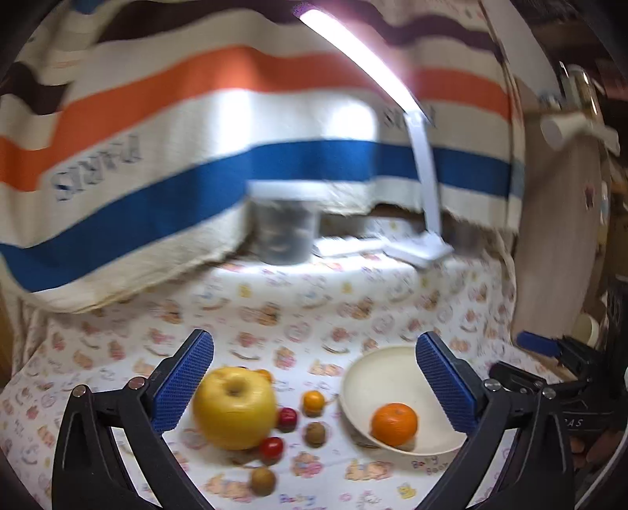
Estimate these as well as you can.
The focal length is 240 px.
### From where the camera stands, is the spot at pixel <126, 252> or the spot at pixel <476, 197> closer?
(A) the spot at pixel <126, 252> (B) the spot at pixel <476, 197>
A

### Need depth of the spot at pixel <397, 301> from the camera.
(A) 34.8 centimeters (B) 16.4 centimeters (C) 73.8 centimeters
A

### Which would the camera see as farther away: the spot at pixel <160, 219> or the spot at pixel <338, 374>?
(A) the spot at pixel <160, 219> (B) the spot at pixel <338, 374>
B

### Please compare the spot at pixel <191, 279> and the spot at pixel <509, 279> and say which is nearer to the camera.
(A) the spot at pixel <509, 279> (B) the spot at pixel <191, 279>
B

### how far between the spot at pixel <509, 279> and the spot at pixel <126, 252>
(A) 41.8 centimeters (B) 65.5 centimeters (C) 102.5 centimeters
B

